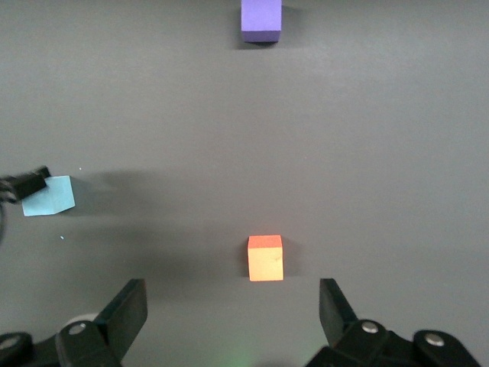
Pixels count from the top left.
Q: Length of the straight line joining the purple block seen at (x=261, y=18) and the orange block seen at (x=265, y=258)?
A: 395 millimeters
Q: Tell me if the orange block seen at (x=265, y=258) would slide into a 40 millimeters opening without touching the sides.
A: no
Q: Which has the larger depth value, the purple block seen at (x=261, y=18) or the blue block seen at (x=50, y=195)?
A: the blue block
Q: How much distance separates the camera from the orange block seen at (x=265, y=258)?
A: 528 millimeters
